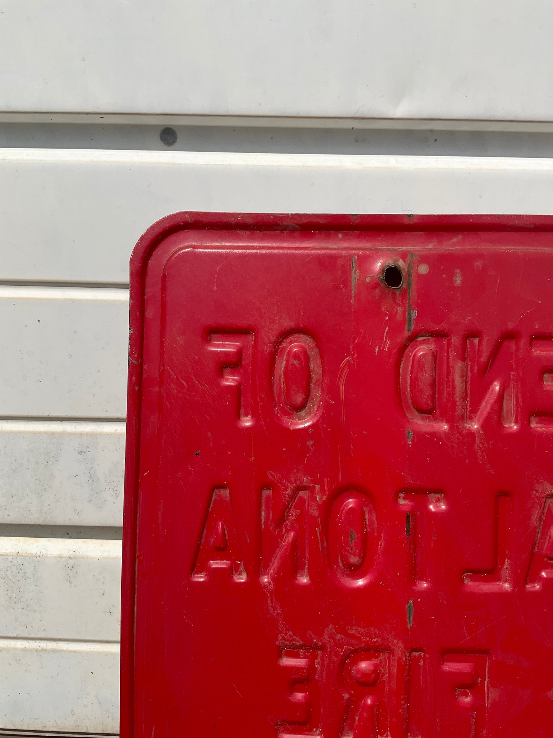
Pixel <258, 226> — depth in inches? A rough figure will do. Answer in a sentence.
It's roughly 14 in from the lens.
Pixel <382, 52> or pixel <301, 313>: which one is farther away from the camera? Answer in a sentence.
Pixel <382, 52>, it's more distant.
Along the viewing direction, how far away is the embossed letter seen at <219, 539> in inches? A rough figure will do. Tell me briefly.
Around 13 in.
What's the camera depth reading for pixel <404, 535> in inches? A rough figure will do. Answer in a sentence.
Its depth is about 13 in.
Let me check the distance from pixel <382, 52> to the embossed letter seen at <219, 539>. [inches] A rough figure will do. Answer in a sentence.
The distance is about 13 in.
